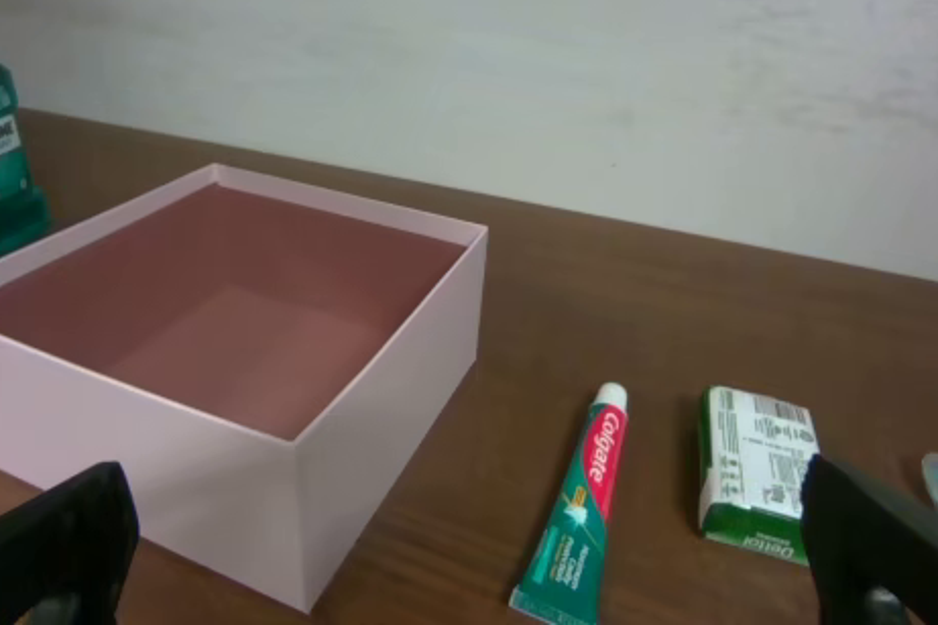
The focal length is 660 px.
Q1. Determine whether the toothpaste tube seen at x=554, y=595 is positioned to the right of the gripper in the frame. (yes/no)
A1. Yes

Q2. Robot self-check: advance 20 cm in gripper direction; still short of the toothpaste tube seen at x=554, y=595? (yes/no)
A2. No

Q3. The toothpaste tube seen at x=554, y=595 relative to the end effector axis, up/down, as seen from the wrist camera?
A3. 16.1 cm down

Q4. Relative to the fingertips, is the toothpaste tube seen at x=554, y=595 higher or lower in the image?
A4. Lower

